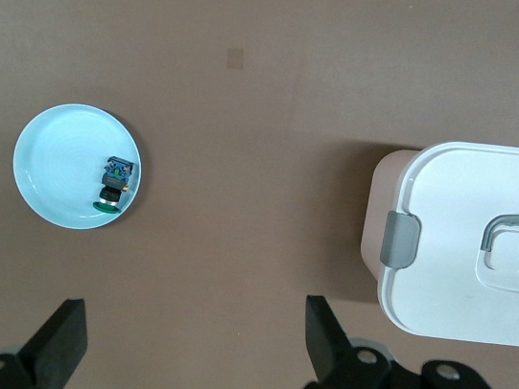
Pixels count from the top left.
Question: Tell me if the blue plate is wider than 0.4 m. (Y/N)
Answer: N

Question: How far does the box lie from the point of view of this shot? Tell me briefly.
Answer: Roughly 0.419 m.

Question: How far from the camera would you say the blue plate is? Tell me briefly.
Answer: I'd say 0.551 m.

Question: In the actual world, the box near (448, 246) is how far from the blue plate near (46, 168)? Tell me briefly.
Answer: It comes to 0.543 m.

